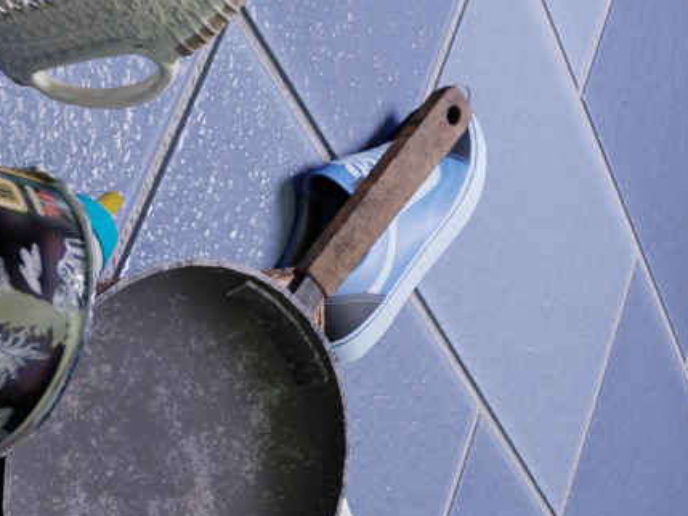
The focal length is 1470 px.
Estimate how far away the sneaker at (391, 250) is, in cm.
100.2
